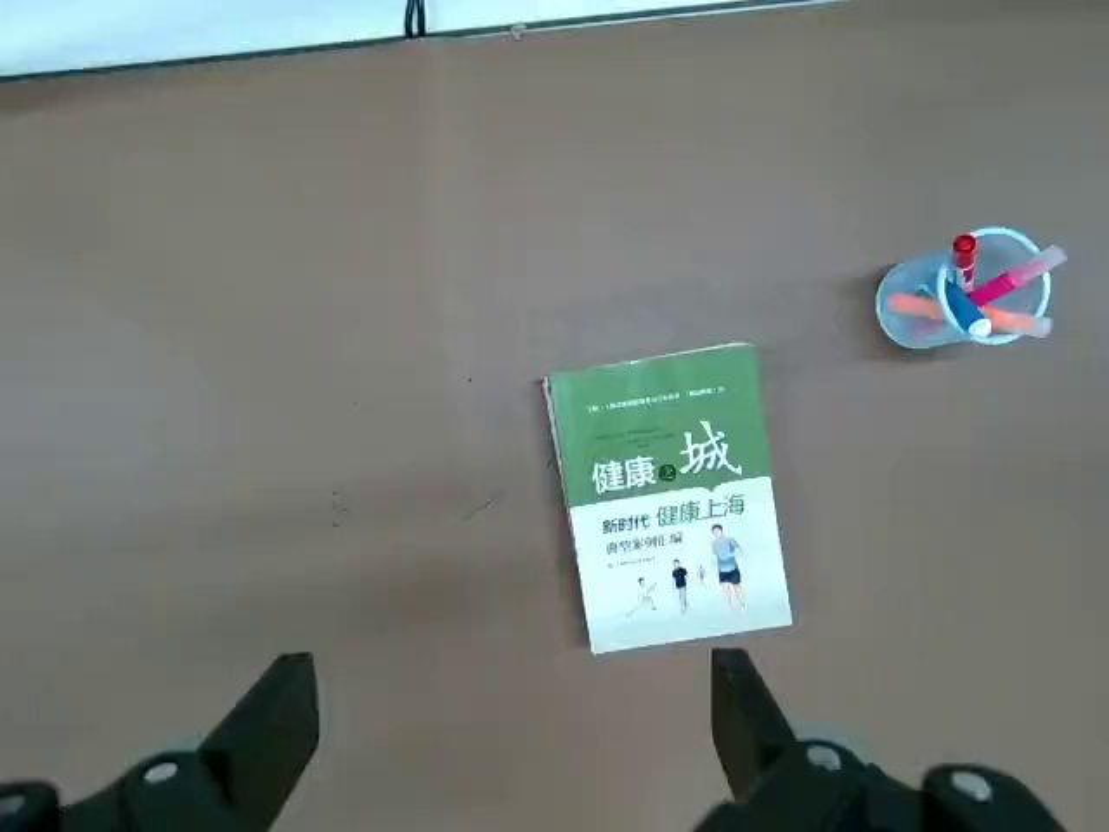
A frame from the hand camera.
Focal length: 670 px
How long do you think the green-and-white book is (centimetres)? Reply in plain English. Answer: Looks like 24.3 cm.
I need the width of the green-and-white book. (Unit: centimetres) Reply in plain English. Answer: My estimate is 17.4 cm.
